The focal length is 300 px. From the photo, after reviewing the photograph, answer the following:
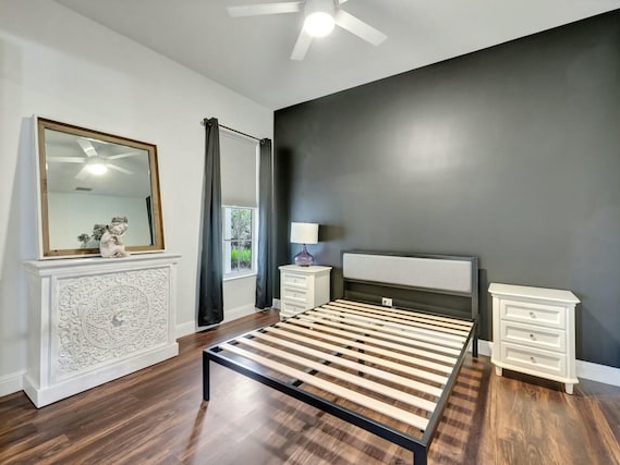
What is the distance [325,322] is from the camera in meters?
2.57

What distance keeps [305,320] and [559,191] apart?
2.41 metres

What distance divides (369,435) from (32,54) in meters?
3.45

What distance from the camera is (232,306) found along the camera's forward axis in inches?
147

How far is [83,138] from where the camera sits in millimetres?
2367

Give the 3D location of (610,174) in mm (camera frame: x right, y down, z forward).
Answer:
(2324, -447, 2338)

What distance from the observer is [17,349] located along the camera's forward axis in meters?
2.06

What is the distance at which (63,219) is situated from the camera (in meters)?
2.22

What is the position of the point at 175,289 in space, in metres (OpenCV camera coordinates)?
(-1.28, 0.54, 2.78)

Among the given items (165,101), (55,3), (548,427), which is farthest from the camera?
(165,101)

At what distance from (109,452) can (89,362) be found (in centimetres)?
86

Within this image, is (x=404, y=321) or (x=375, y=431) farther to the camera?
(x=404, y=321)

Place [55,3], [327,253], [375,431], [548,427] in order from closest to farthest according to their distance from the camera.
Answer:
[375,431] < [548,427] < [55,3] < [327,253]

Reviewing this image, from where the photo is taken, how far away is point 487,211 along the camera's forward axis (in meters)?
2.80

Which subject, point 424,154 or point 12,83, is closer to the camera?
point 12,83

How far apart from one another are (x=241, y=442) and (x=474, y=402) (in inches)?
60.9

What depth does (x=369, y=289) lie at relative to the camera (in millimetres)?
3422

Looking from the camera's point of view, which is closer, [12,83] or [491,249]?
[12,83]

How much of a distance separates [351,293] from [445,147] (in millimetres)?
1875

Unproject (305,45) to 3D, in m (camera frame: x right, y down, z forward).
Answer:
(-0.04, -1.42, 2.24)

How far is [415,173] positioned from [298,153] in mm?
1641

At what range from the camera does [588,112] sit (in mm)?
2416

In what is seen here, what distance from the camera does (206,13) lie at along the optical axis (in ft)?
7.72
